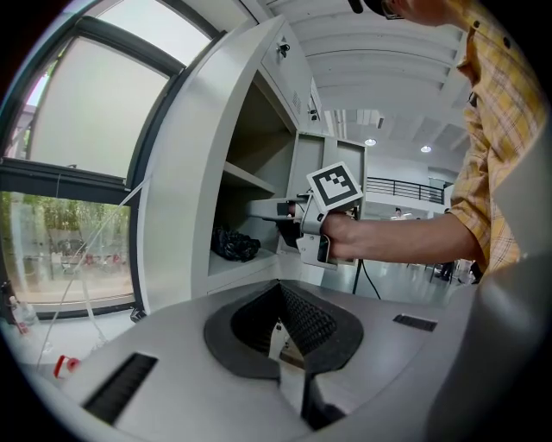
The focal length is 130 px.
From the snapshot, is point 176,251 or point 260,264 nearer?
point 176,251

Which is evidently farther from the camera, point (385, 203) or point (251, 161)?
point (385, 203)

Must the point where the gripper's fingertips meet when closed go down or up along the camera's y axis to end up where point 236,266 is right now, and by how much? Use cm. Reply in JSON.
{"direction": "down", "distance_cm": 4.4}

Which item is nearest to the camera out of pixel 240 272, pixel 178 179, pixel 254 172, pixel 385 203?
pixel 178 179

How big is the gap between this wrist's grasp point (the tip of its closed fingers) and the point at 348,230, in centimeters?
12.3

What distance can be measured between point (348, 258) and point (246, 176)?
0.931 ft

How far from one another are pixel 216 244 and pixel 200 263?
0.367 ft

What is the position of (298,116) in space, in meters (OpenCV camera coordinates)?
(0.077, -0.370, 0.394)

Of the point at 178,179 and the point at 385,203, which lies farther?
the point at 385,203

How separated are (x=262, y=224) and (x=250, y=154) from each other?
0.309 m

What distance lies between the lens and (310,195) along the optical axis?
0.186 metres

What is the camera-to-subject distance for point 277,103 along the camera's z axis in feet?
0.941

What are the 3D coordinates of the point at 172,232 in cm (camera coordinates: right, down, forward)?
(-18.2, 2.2, 18.9)

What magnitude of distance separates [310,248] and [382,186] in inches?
286.13

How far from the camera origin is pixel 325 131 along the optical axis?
836 mm

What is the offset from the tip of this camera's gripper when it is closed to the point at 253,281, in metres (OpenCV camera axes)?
(-0.069, 0.104, 0.199)

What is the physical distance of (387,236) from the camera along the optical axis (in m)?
0.160

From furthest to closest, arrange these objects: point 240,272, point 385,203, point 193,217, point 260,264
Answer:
1. point 385,203
2. point 260,264
3. point 240,272
4. point 193,217

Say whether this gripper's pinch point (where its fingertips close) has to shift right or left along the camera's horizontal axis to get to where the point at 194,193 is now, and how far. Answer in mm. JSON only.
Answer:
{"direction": "left", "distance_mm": 125}

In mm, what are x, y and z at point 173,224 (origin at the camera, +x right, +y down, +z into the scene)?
(-176, 7, 187)

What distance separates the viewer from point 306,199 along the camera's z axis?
20.4 centimetres

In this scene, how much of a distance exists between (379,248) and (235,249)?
271 mm

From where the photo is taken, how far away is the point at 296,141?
40.1 cm

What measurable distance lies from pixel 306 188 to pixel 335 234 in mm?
258

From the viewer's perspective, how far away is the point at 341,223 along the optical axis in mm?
180

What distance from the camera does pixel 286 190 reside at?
428 mm

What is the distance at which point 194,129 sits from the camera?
7.27 inches
